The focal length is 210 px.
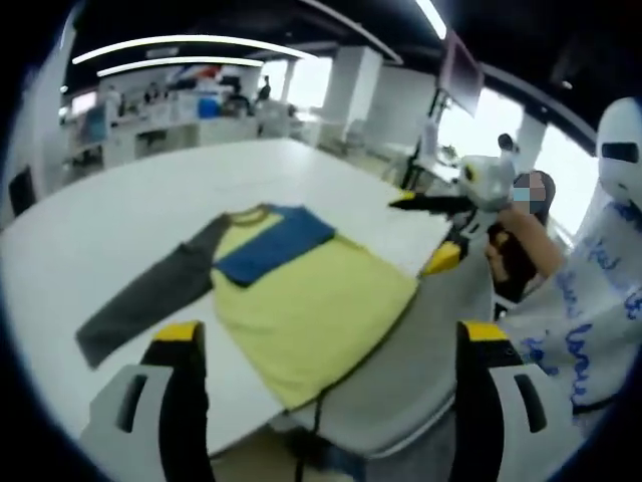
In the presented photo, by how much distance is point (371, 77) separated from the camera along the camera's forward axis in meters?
3.810

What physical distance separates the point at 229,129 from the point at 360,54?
3.336 meters

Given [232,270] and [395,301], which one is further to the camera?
[395,301]

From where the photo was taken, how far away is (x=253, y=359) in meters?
0.247

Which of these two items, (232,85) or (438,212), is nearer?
(438,212)

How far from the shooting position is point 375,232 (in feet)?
1.975

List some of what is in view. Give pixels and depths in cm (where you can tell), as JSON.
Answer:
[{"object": "white table", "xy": [130, 201]}, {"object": "grey chair", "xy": [401, 372]}, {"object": "long-sleeved shirt", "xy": [311, 301], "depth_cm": 35.9}]

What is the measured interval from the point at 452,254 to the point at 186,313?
15.07 inches

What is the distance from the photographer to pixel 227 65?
4147 mm

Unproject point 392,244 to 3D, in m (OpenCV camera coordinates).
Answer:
(0.174, 0.025, 0.569)

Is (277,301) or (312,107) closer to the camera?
(277,301)

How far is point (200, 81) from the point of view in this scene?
12.402 feet

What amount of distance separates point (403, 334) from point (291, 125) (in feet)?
9.365

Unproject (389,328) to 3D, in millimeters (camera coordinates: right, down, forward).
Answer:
(107, 166, 344)

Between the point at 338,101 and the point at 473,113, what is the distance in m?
3.927

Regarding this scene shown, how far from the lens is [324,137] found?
4028 millimetres

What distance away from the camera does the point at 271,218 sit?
0.537 m

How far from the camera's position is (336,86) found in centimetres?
394.8
